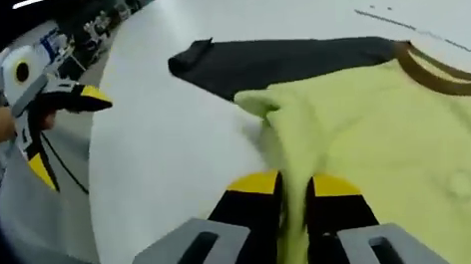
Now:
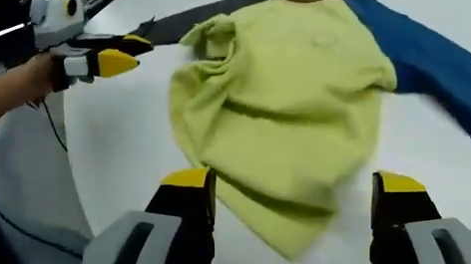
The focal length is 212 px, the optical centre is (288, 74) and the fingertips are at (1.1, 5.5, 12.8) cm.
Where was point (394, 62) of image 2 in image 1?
out of view
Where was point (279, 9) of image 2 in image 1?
[397, 91]
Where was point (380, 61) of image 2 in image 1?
out of view
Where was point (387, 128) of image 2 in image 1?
out of view
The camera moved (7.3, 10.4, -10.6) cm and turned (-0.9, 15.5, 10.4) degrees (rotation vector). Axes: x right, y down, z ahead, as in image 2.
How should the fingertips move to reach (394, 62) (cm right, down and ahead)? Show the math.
Same point in image 1: out of view, so can't triangulate
Estimated depth ≈ 19.8 cm
Right of the camera ≈ 10.8 cm
Down from the camera ≈ -1.2 cm
Offset = (right, down, depth) - fingertips = (10.8, -1.2, 19.8) - (1.1, 5.5, 12.8) = (9.7, -6.7, 7.0) cm
Between the fingers? no
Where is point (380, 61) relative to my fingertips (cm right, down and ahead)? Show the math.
Same point in image 1: out of view, so can't triangulate
Estimated depth ≈ 19.7 cm
Right of the camera ≈ 9.2 cm
Down from the camera ≈ -1.3 cm
Offset = (right, down, depth) - fingertips = (9.2, -1.3, 19.7) - (1.1, 5.5, 12.8) = (8.1, -6.8, 6.9) cm
Between the fingers? no
